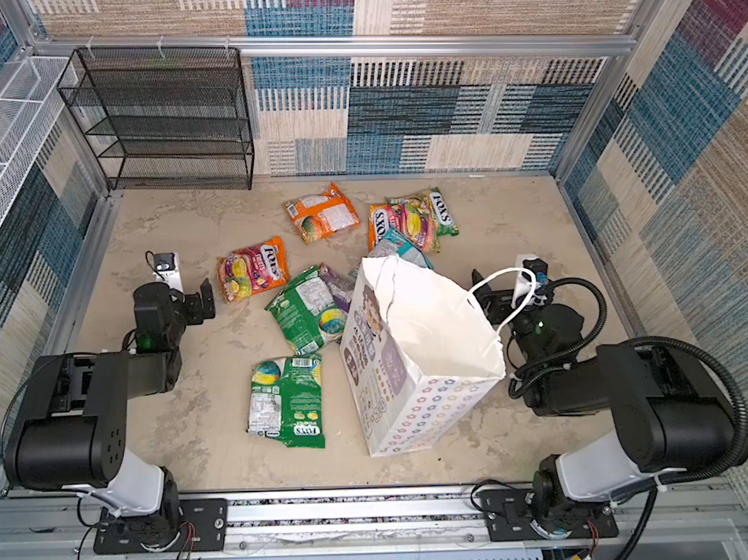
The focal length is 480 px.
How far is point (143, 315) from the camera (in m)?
0.723
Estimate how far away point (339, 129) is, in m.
1.175
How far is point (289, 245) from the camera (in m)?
1.102
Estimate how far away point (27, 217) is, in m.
0.947
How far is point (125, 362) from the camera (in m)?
0.509
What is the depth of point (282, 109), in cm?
112.6
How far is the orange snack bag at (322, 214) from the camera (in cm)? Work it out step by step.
Opposite edges: (295, 225), (349, 202)
True size ≈ 14.1 cm
Size in the image = √((349 - 295)² + (225 - 202)²) = 59 px
Distance = focal length · true size / size in the image = 480 · 14.1 / 59 = 114.7 cm
